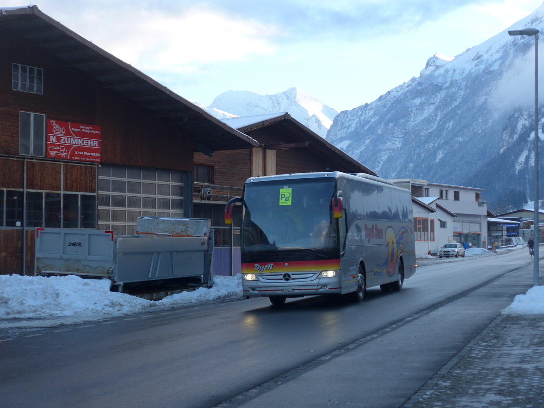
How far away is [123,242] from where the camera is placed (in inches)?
728

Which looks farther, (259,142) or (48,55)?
(259,142)

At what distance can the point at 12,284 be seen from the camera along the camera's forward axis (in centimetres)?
1642

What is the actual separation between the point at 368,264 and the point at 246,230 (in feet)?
12.7

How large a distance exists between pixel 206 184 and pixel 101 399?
24.5 m

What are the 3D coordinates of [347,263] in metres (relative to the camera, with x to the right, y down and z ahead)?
(1.79, 1.43, 16.45)

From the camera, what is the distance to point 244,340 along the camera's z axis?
11.1m

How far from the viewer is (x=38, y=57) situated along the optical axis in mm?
23422

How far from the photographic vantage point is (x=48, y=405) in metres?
6.70

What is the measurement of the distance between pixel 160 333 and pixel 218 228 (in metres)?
21.9

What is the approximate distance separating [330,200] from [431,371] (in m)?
8.29

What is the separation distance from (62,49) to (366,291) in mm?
12924

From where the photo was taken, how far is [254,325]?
13.2 metres

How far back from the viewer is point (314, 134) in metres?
37.7

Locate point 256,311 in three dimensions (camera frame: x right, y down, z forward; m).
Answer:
(-0.37, 2.54, 16.23)

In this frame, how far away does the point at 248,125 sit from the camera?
112ft

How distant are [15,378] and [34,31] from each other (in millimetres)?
16490

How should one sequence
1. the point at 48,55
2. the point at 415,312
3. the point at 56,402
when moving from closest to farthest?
1. the point at 56,402
2. the point at 415,312
3. the point at 48,55

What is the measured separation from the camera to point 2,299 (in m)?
15.7

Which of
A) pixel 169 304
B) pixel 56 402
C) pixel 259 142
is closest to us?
pixel 56 402

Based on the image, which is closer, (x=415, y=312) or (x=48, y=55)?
(x=415, y=312)

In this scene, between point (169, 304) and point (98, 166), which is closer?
point (169, 304)

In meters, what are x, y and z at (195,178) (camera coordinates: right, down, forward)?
(-3.66, -1.20, 32.75)
